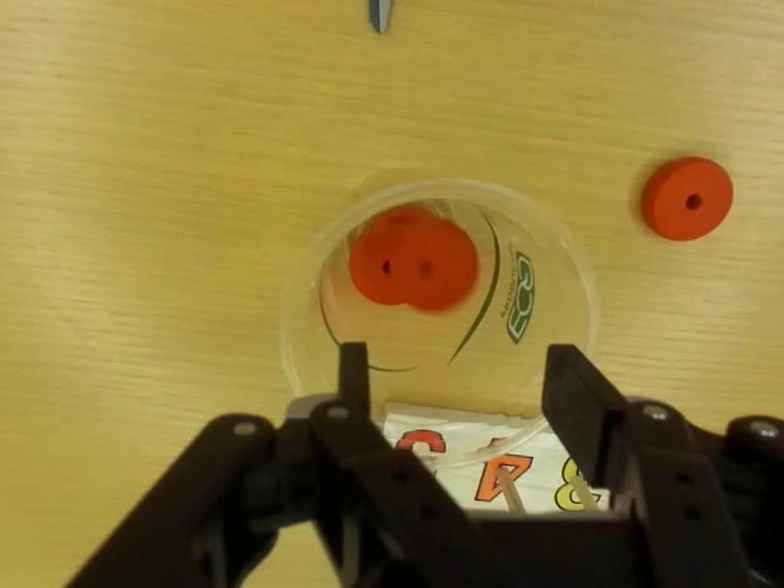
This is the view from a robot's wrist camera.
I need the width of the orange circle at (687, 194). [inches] 1.5 inches.
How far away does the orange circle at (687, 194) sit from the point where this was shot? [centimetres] 26.2 centimetres.
